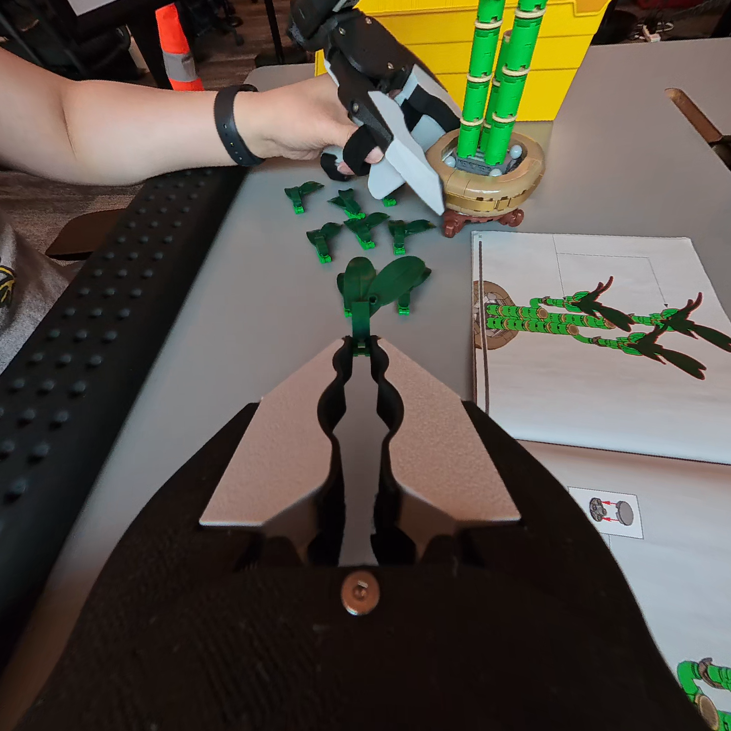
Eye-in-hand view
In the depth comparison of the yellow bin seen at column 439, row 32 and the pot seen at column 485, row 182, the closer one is the pot.
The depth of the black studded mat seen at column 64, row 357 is 0.232 m.
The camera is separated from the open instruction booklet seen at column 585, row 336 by 0.230 m.
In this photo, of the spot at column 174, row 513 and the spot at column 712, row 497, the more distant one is the spot at column 712, row 497.
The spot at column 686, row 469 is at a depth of 0.179 m.
